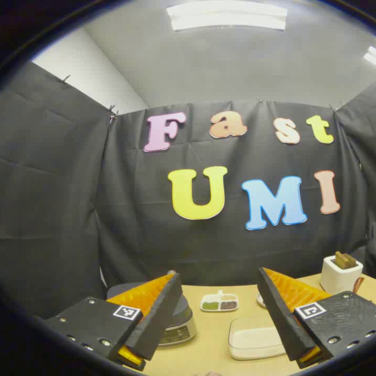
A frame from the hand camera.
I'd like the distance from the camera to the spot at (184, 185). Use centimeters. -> 100.6 cm
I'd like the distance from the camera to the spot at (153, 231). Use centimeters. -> 98.4 cm
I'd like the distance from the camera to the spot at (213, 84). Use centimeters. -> 240.0 cm
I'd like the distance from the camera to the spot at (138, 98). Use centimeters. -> 284.6 cm
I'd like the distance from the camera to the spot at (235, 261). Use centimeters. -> 83.9 cm
